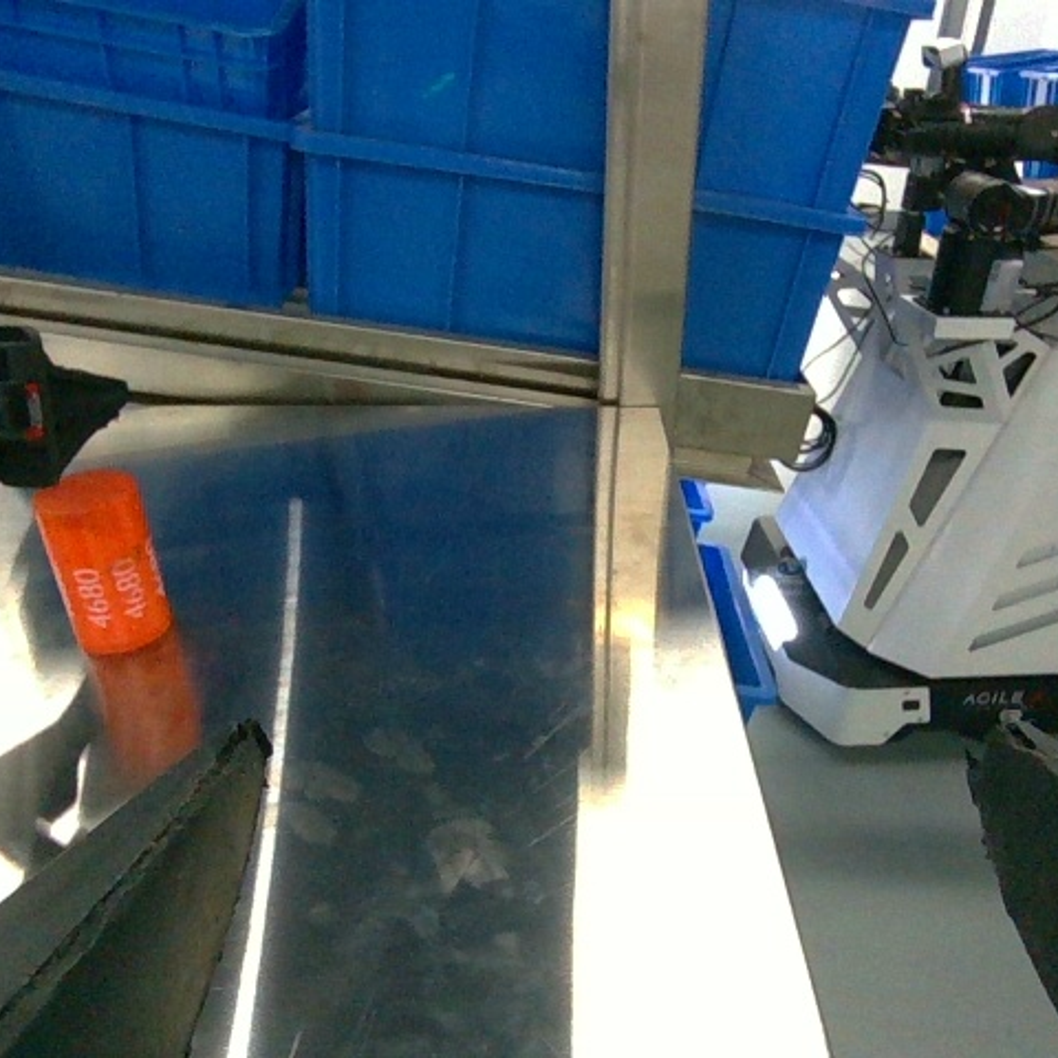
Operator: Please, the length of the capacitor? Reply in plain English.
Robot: About 9.5 centimeters, I think.
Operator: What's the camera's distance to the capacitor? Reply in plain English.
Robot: About 42.8 centimeters.
